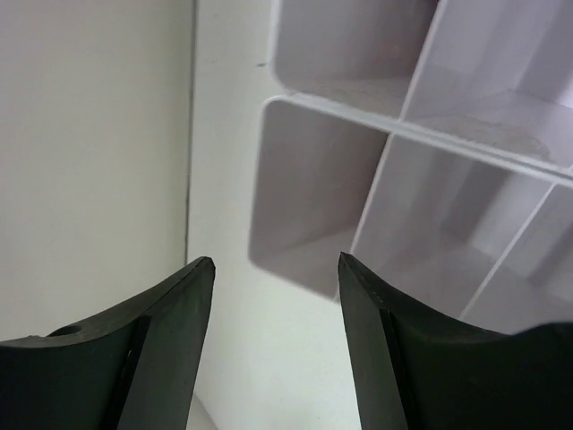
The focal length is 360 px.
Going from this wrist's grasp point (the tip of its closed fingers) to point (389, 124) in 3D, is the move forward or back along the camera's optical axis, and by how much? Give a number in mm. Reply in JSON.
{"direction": "back", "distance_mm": 23}

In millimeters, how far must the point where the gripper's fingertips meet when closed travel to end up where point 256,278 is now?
320

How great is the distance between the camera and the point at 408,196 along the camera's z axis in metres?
0.172

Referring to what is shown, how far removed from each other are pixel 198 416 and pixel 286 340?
1.924 feet

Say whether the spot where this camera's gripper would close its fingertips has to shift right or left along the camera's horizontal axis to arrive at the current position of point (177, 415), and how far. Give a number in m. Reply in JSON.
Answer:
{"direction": "left", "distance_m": 0.026}

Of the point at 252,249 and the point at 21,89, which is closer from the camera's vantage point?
the point at 252,249

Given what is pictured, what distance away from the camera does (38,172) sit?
388mm

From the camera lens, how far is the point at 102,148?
424 millimetres

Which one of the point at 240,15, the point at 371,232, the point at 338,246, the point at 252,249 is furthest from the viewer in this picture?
the point at 240,15

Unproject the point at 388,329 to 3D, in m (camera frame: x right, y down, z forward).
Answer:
(0.022, 0.024, 0.076)

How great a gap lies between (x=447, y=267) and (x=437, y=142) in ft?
0.368

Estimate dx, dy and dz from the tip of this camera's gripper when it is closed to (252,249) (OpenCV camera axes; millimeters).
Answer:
(-14, -2, 39)

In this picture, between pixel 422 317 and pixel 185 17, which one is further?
pixel 185 17

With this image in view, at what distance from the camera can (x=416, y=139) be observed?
0.125 metres

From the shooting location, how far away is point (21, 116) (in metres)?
0.345

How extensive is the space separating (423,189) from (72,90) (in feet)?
1.195

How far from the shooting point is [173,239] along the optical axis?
2.005ft

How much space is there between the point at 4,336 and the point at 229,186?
0.379 meters

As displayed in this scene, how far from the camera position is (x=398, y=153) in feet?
0.447

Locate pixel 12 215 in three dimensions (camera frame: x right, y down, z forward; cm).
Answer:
(-31.2, -0.3, 39.4)

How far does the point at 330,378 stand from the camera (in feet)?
1.340

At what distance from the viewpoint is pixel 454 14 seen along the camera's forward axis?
108 mm

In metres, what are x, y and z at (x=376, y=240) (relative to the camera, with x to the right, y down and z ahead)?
(0.042, 0.011, 0.169)

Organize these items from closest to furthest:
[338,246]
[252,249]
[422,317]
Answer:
[422,317] < [252,249] < [338,246]

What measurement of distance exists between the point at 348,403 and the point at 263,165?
345 millimetres

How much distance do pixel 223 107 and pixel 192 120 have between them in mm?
77

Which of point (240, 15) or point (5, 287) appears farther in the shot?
point (5, 287)
